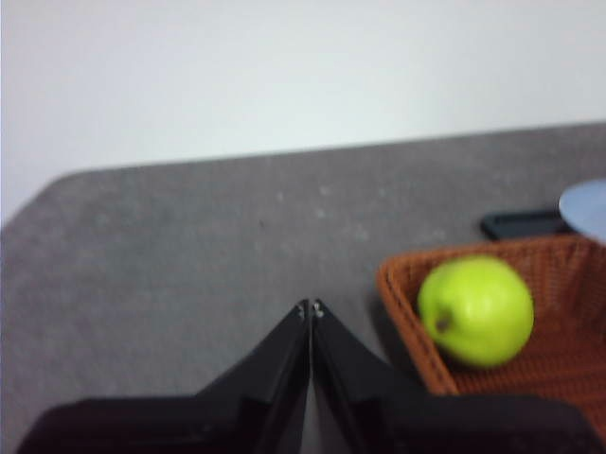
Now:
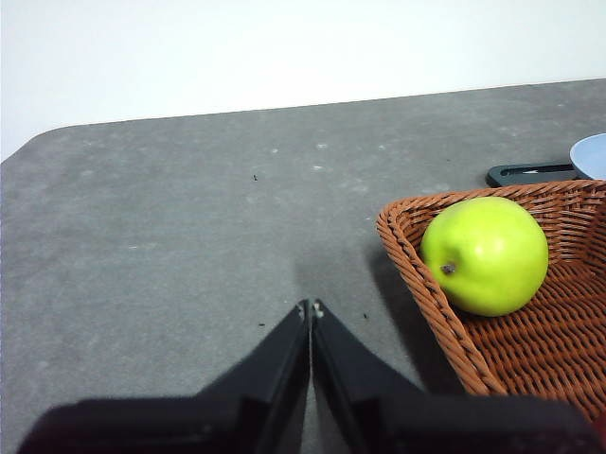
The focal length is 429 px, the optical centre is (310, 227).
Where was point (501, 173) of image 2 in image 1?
[494, 221]
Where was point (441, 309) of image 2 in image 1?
[433, 365]
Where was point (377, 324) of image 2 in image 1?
hidden
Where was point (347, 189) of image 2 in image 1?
[348, 236]
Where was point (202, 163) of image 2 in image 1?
[211, 208]
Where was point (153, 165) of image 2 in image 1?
[165, 210]
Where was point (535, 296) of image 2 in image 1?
[524, 347]
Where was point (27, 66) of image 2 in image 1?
[48, 114]
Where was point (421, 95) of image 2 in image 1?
[420, 139]
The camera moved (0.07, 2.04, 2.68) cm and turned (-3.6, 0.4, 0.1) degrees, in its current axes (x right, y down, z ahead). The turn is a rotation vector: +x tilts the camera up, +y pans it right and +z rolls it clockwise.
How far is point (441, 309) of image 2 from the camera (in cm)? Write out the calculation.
Match in image 1: (433, 365)
Lens distortion: small
With the camera's turn undone = (433, 365) rotated by (3.6, -0.4, -0.1) degrees = (428, 335)
Shift in y = 335 - 309 = 26 px
Pixels from centre = 335 - 227 = 108 px
Depth = (focal length * move down - pixels from centre * move ahead) / shift = (429 * 2.04 - 108 * 2.68) / 26 = (875.16 - 289.44) / 26 = 585.72 / 26 = 22.5 cm
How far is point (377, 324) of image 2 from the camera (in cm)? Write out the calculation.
Match in image 1: hidden, so can't triangulate
Depth ~ 29.7 cm
